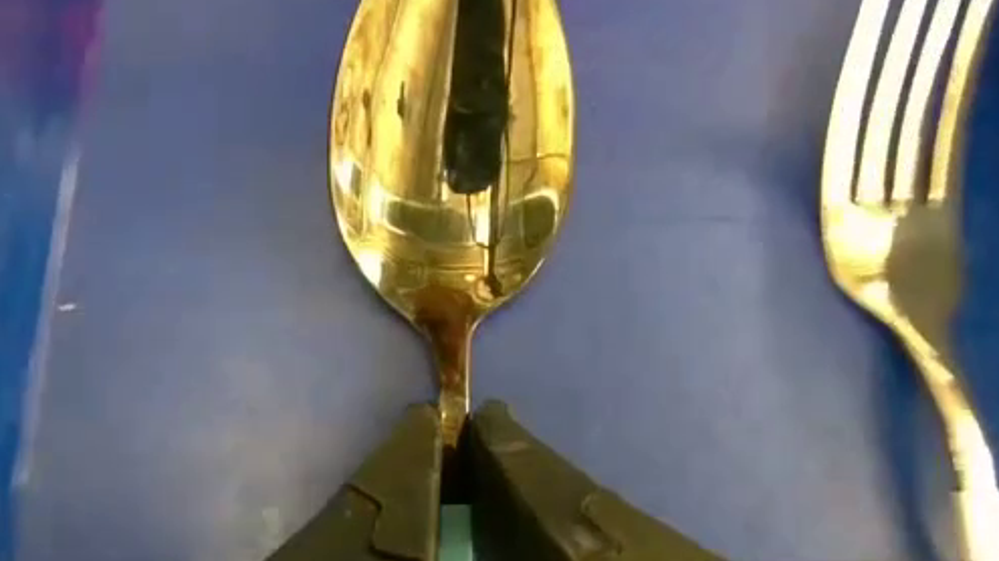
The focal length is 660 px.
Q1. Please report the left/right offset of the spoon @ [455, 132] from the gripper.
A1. left by 2 mm

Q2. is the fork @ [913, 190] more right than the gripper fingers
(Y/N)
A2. Y

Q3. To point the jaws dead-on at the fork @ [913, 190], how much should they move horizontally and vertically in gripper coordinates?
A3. right by 85 mm, up by 38 mm

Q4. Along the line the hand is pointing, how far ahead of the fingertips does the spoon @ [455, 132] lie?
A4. about 16 mm

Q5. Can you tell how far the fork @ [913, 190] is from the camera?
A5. about 121 mm

